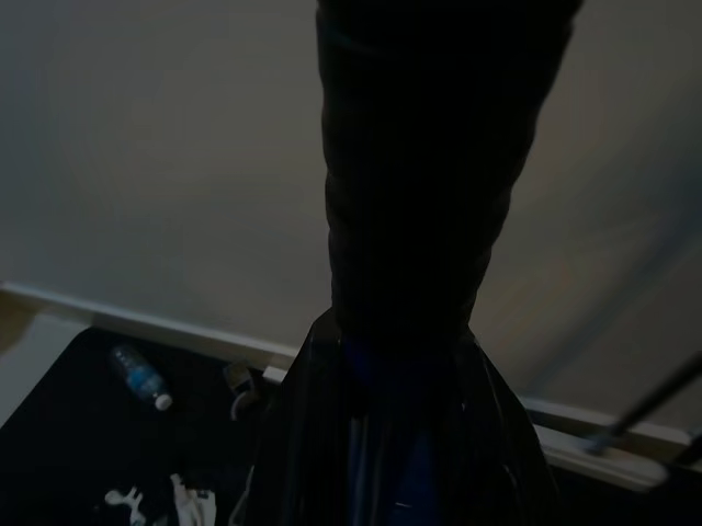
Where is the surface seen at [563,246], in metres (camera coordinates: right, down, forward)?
(0.218, -0.016, 0.460)

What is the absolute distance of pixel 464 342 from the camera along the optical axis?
0.076m

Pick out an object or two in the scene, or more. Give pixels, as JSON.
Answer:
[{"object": "small water bottle", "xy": [139, 378]}]

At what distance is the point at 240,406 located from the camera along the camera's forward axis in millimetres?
873

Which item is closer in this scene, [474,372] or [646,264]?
[474,372]

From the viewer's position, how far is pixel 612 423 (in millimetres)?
687

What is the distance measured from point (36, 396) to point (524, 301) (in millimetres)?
1029

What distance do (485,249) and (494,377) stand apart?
23 mm

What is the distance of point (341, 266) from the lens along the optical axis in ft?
0.223

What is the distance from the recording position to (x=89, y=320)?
1.062 metres

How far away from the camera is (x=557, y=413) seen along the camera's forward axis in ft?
2.319

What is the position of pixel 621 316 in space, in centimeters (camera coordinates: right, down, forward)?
(31.1, 6.4, 51.3)

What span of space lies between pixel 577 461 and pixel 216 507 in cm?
60.3

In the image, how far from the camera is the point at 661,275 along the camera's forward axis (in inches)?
17.73

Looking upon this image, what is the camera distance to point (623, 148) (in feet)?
1.186

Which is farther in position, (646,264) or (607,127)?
(646,264)

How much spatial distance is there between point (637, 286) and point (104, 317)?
1.026 metres

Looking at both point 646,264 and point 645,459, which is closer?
point 646,264
